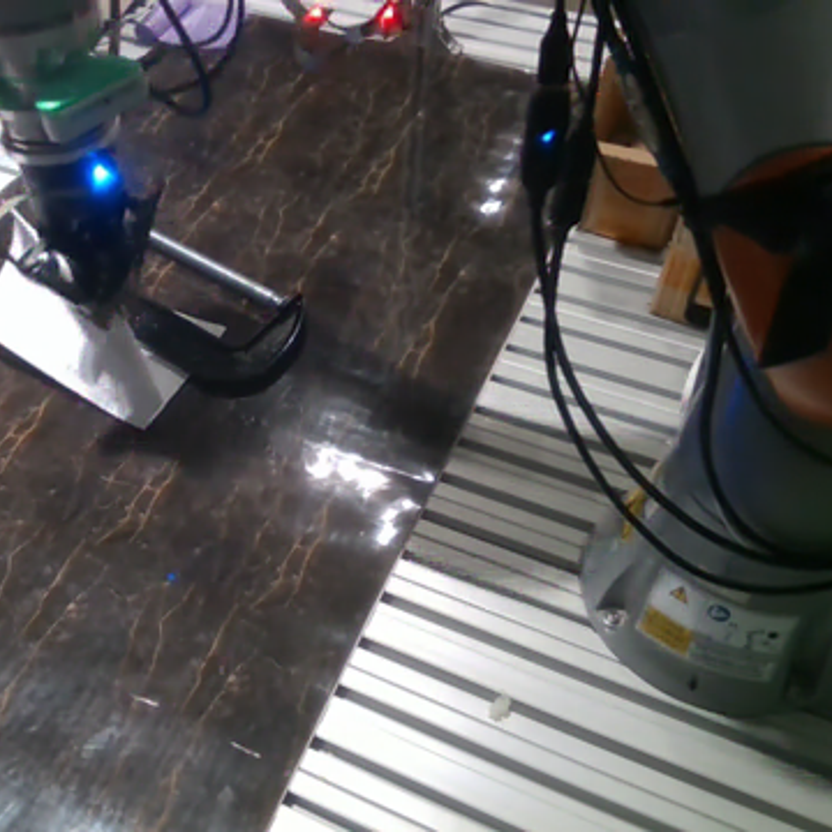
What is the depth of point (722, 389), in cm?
67.6
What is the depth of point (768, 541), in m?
0.642
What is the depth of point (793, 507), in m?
0.637
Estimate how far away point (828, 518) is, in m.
0.631
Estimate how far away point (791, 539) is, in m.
0.636
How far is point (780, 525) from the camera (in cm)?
63.8
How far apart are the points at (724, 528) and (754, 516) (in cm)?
2.0
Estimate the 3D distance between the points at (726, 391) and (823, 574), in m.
0.123
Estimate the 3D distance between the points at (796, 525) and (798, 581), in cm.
3.6
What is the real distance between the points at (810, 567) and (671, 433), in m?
0.122
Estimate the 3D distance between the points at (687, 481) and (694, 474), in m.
0.007
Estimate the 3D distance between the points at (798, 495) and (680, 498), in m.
0.071
